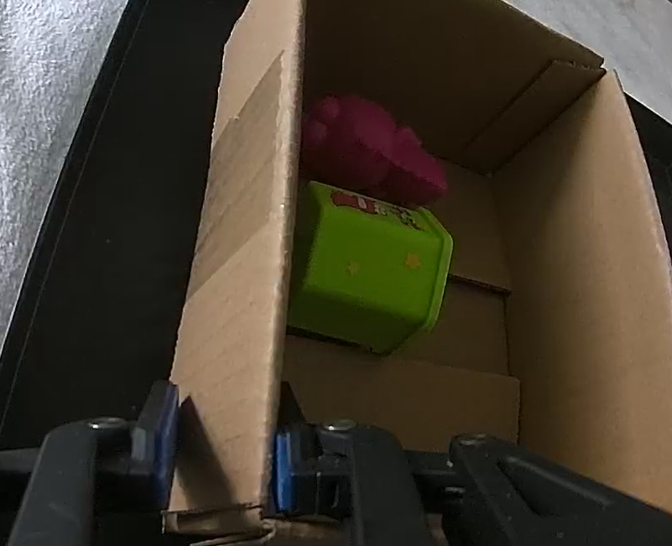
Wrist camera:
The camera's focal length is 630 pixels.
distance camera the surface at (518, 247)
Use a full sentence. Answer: Looking through the camera, the surface at (518, 247) is about 26.5 cm away.
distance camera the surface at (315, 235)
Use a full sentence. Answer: Looking through the camera, the surface at (315, 235) is about 19.1 cm away.
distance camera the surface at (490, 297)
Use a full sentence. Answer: Looking through the camera, the surface at (490, 297) is about 26.3 cm away.
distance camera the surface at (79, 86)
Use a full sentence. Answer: Looking through the camera, the surface at (79, 86) is about 23.0 cm away.
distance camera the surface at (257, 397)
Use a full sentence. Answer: Looking through the camera, the surface at (257, 397) is about 12.1 cm away.
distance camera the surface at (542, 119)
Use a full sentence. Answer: Looking through the camera, the surface at (542, 119) is about 25.8 cm away.
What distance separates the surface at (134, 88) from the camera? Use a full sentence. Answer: The distance between the camera and the surface at (134, 88) comes out to 23.8 cm.
